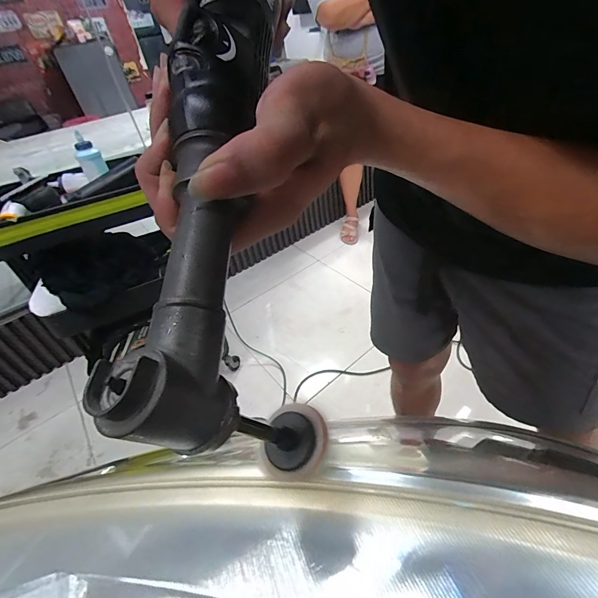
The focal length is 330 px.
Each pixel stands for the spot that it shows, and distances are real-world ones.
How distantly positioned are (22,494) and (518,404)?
59.1 cm

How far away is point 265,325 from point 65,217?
34.42 inches

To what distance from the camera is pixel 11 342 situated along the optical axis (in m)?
1.384

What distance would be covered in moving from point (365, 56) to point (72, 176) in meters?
1.155

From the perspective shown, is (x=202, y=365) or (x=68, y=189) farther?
(x=68, y=189)

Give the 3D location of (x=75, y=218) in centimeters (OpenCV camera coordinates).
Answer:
(-53.8, -19.8, 82.3)

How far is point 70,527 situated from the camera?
22.7 centimetres

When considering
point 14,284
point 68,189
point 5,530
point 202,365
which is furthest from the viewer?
point 14,284

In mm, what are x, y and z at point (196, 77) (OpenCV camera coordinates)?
(-45, -100, 144)

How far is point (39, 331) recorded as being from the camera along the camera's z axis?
1.418 m

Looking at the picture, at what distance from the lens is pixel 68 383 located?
143.7 centimetres

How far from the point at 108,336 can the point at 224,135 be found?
1.386 metres

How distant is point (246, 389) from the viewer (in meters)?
1.333

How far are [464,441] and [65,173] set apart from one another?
115.6cm

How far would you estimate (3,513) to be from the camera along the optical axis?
247mm

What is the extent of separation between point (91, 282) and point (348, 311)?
0.987 m

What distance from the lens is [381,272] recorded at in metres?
0.542

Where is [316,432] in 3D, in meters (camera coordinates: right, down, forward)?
(0.011, 0.073, 0.190)

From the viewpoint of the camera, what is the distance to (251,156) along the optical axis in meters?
0.126

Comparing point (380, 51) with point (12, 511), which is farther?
point (380, 51)

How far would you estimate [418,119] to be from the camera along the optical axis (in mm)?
182

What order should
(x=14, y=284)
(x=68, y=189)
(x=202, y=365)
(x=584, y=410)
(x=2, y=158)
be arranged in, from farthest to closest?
1. (x=14, y=284)
2. (x=2, y=158)
3. (x=68, y=189)
4. (x=584, y=410)
5. (x=202, y=365)

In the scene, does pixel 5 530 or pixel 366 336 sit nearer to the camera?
pixel 5 530
